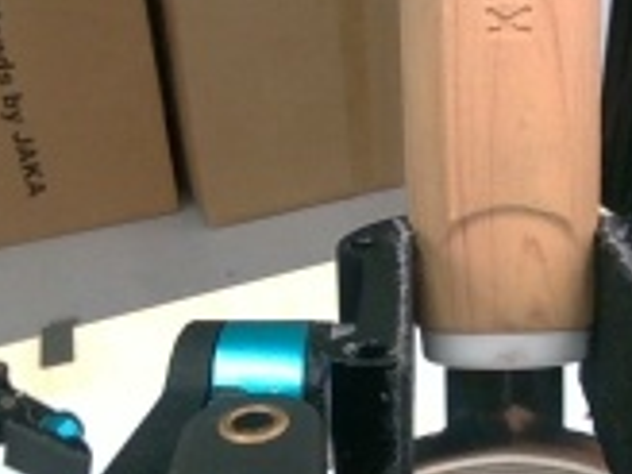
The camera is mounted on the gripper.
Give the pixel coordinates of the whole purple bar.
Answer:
I can't spot any whole purple bar.
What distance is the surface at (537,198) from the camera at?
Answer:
That's 97 mm.
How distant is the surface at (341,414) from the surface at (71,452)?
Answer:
The distance is about 297 mm.
